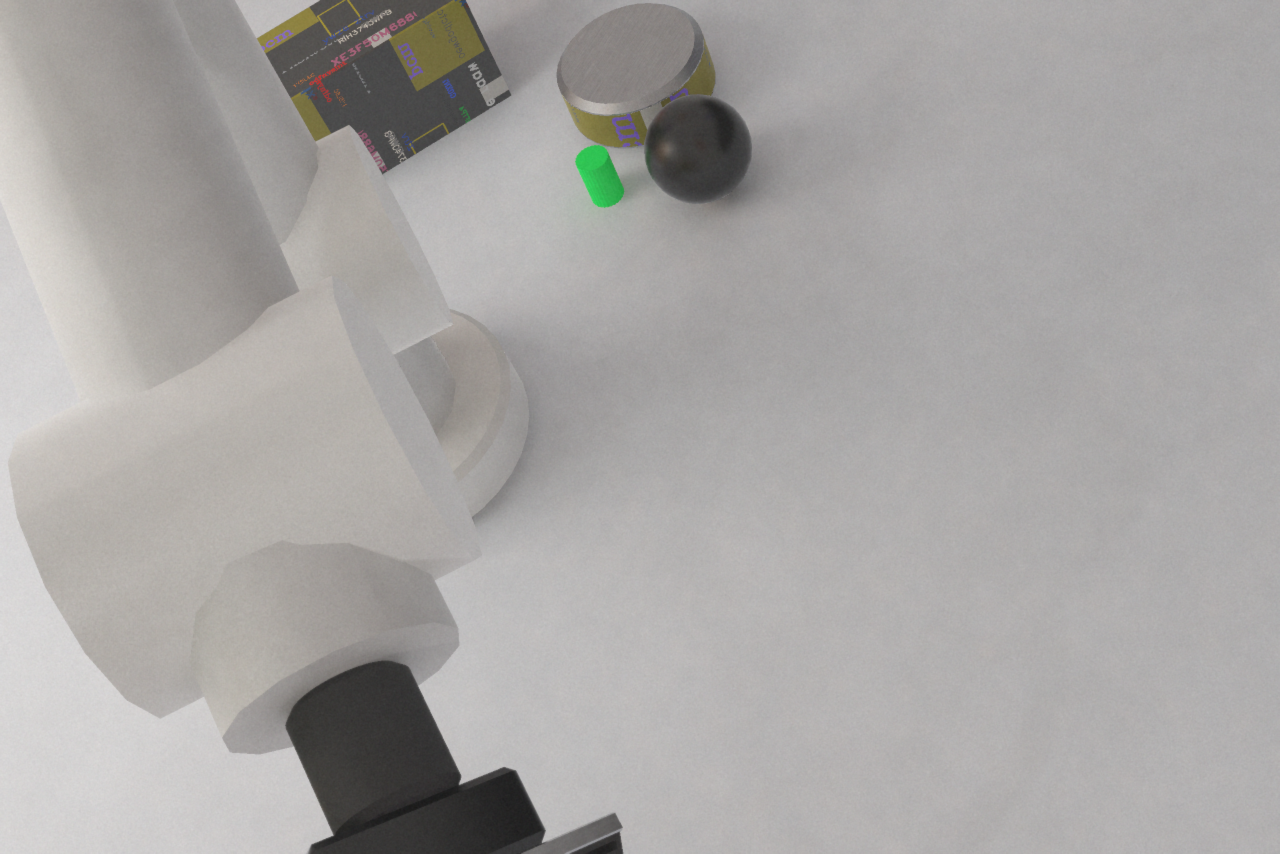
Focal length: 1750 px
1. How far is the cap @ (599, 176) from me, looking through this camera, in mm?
930 mm.
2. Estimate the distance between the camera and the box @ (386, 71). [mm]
970 mm.
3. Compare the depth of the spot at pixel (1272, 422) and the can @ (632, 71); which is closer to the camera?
The spot at pixel (1272, 422).
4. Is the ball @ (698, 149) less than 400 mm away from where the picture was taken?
No.
